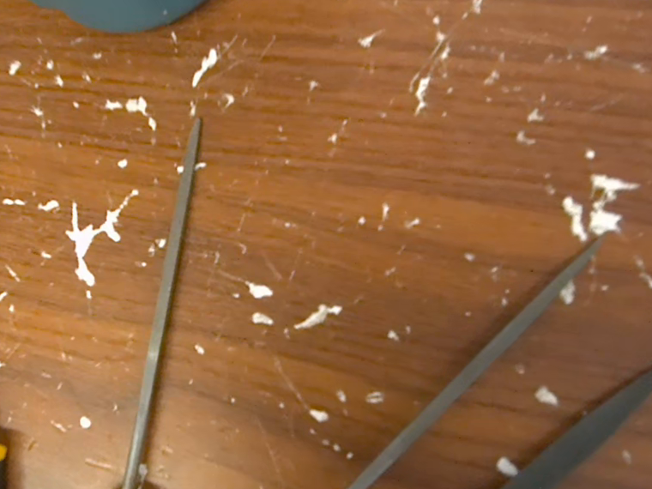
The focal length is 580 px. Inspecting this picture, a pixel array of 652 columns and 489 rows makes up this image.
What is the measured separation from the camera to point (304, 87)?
190 mm

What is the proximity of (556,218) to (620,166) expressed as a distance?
0.066 ft

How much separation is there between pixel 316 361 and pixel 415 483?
0.130ft

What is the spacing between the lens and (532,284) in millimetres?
180

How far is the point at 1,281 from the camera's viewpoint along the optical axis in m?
0.179

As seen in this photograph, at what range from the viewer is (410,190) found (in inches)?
7.26

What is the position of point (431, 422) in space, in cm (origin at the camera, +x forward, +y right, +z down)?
(17.3, 2.6, 4.6)

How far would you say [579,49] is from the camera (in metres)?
0.192

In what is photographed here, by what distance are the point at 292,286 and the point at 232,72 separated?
0.068 meters

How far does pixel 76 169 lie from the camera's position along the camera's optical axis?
18.5 centimetres

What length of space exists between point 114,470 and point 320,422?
0.214 feet

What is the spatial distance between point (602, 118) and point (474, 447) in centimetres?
9.0

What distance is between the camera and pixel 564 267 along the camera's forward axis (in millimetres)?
181

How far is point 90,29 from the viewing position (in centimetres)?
19.4

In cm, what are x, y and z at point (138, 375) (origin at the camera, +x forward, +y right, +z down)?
(17.4, -5.8, 3.9)

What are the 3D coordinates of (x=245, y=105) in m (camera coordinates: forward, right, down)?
(0.189, -0.026, -0.041)

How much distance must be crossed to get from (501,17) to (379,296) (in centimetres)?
8.3

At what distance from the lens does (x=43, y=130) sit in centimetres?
18.8
